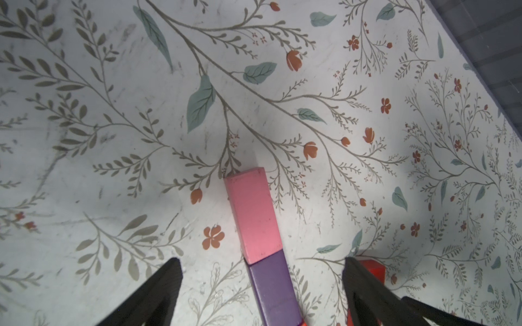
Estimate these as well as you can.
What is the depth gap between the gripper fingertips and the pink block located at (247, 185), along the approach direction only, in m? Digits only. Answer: 0.045
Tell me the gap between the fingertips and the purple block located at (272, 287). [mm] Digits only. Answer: 53
